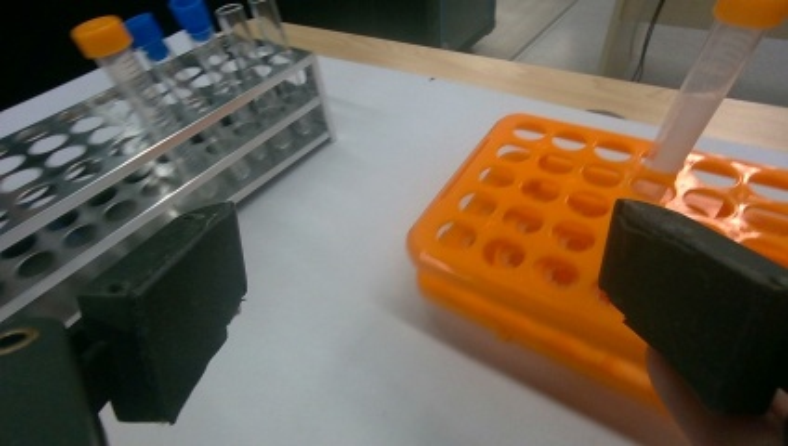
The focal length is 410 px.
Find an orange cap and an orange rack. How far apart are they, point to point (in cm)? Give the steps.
Orange cap: at (99, 36), depth ≈ 18.4 cm
Orange rack: at (508, 236), depth ≈ 17.7 cm
Offset across the image ≈ 20.7 cm
Depth offset = 18.4 - 17.7 = 0.7 cm
Straight-line distance = √(offset across the image² + depth offset²) = √(20.7² + 0.7²) = 20.7 cm
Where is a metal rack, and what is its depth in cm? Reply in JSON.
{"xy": [97, 184], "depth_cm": 20.1}
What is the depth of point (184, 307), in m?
0.070
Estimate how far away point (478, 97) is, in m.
0.354
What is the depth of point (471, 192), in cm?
20.0
